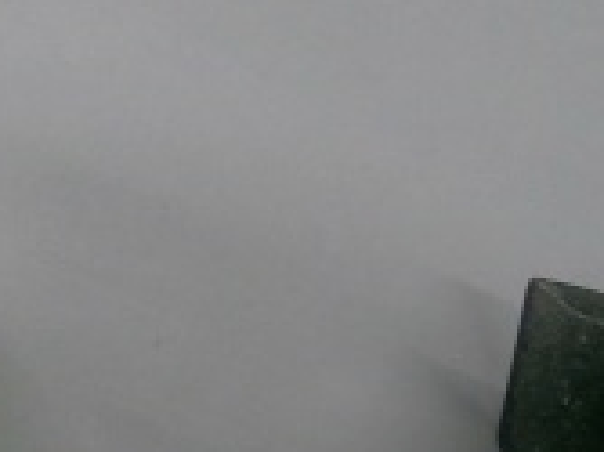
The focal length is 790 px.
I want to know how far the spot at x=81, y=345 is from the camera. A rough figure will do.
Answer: 10 cm
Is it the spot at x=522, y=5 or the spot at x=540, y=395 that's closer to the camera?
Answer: the spot at x=540, y=395
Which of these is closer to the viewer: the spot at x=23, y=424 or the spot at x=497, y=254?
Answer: the spot at x=23, y=424
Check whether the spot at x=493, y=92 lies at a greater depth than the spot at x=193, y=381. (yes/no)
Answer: yes
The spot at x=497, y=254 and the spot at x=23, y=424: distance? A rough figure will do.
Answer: 7 cm
